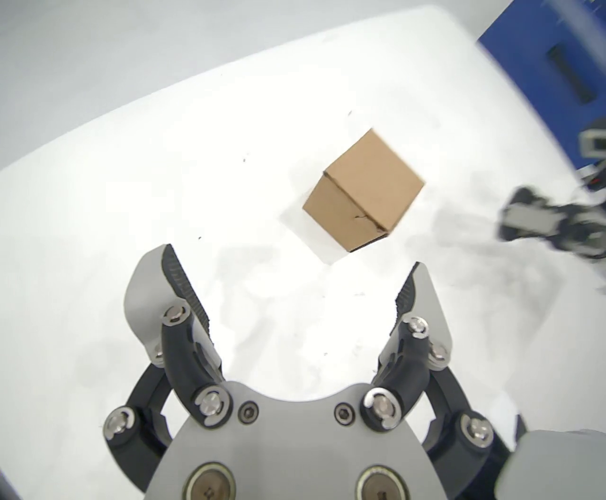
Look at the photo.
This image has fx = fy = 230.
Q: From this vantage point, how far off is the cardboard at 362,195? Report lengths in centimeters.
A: Close to 21.2cm.
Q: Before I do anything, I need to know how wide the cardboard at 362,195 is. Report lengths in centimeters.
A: Something like 10.8cm.
